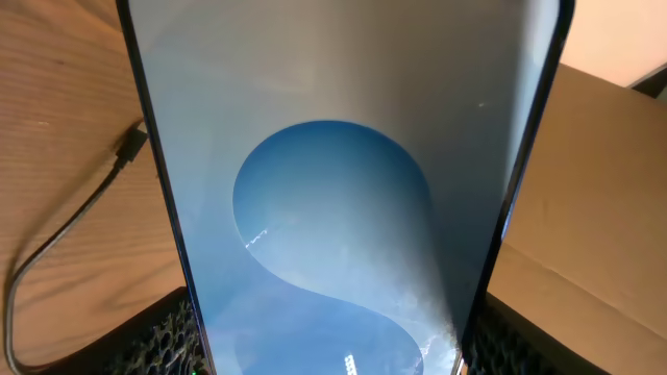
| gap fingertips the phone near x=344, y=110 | 5.7 cm |
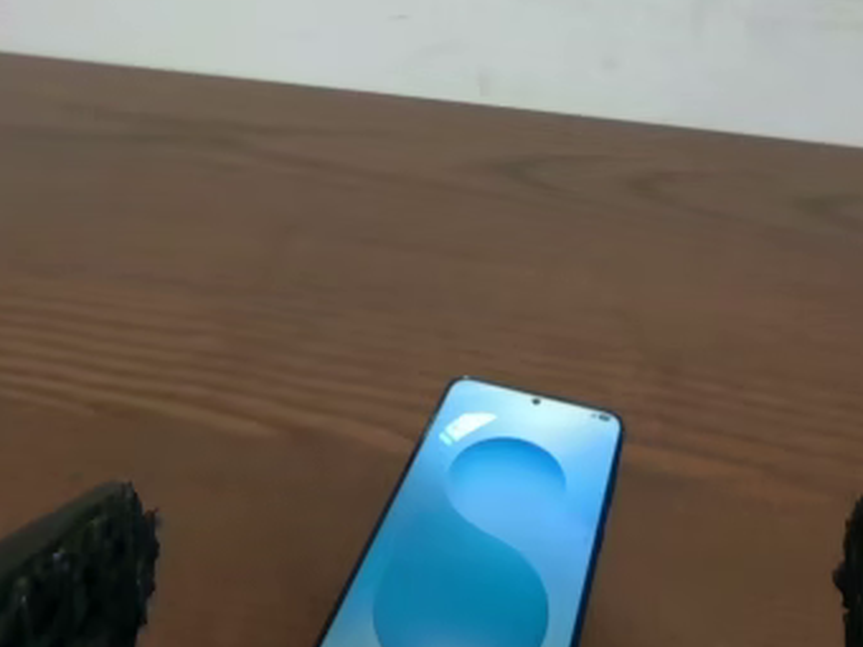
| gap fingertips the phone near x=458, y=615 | 18.5 cm |
